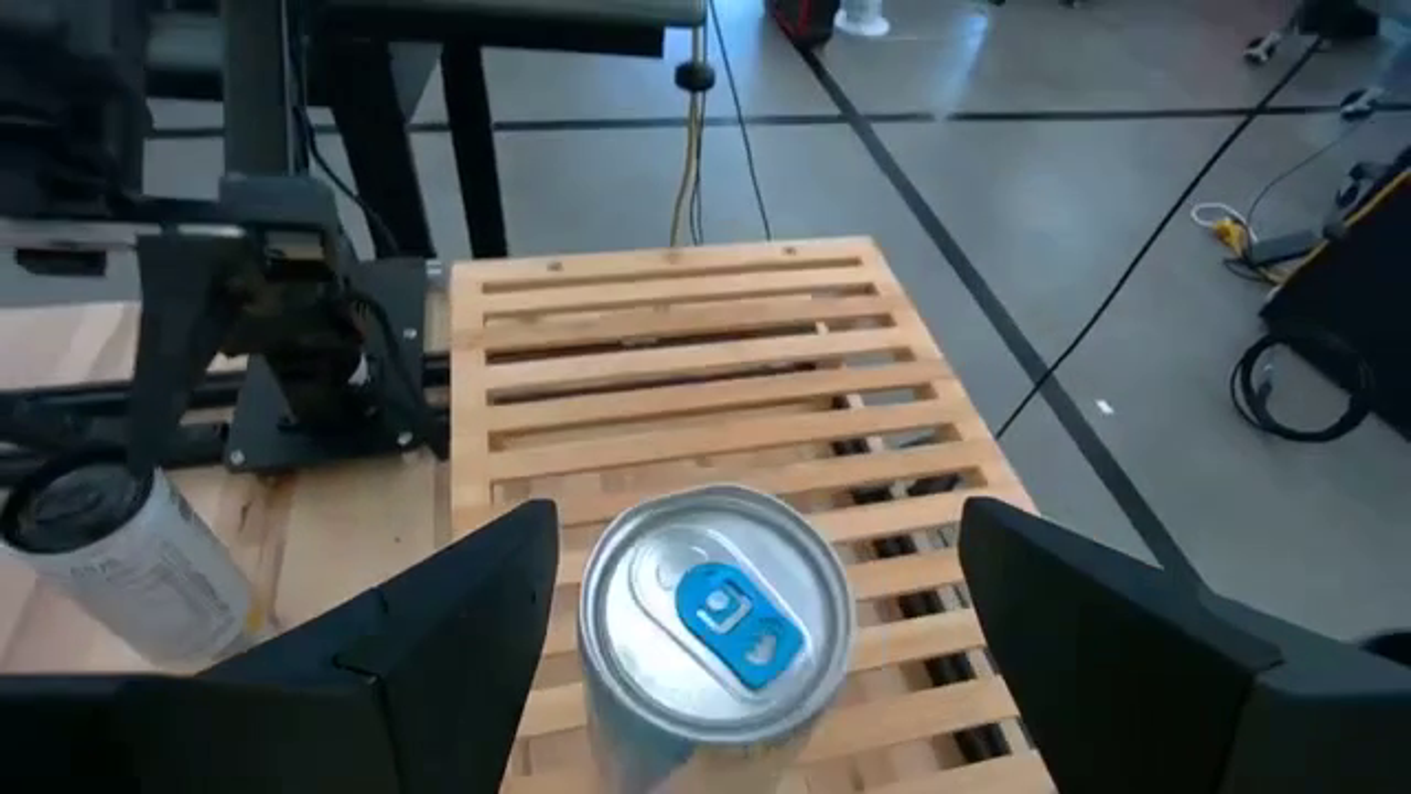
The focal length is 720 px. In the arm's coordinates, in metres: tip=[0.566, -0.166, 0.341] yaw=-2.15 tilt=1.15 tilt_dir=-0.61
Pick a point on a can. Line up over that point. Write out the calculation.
Can: pixel (717, 618)
Spot straight below the gripper: (746, 617)
Error right in the picture ~ -0.005 m
Error up in the picture ~ -0.001 m
Picture right, in the arm's axes = (cos(yaw), sin(yaw)) = (cos(-2.15), sin(-2.15)) = (-0.547, -0.837)
Picture up, in the arm's axes = (-sin(yaw), cos(yaw)) = (0.837, -0.547)
Move = error right * picture right + error up * picture up = -0.005 * (-0.547, -0.837) + (-0.001) * (0.837, -0.547) = (0.002, 0.005) m
Goal = tip + move = (0.566, -0.166) + (0.002, 0.005) = (0.568, -0.161) m
Length of the move = sqrt(0.002**2 + 0.005**2) = 0.005 m
Already lined up (within 0.02 m)? 0.005 < 0.02, so yes
